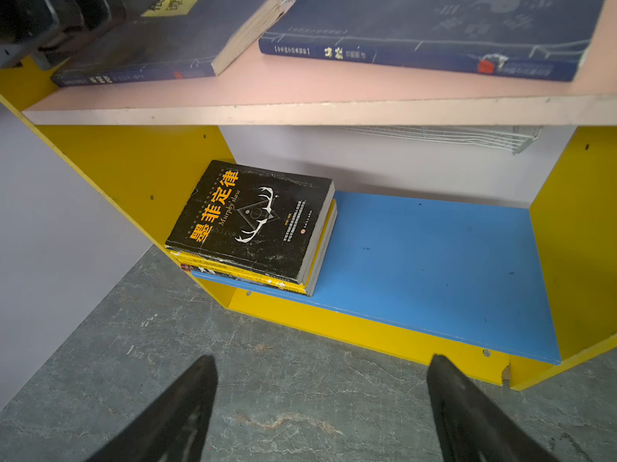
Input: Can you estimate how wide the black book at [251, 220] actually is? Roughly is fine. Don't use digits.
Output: fifteen centimetres
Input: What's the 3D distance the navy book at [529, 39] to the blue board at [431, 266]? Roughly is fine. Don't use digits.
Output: twenty-eight centimetres
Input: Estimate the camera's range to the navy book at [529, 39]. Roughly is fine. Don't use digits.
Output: eleven centimetres
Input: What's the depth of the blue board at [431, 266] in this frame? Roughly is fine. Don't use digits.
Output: thirty-five centimetres
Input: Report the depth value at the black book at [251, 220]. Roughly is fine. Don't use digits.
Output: thirty-six centimetres
